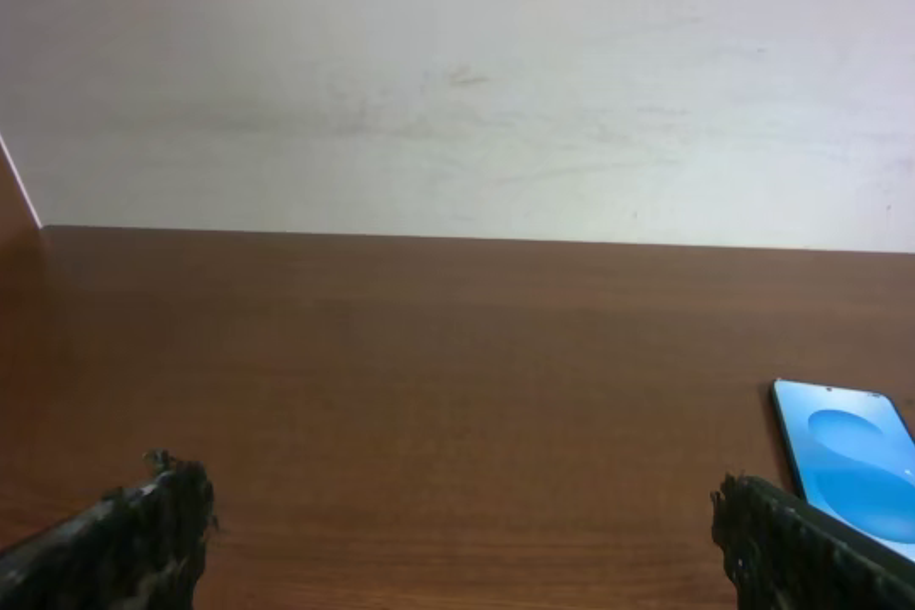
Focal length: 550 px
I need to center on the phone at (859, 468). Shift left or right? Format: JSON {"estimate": "right"}
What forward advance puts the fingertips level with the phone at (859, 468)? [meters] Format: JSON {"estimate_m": 0.18}
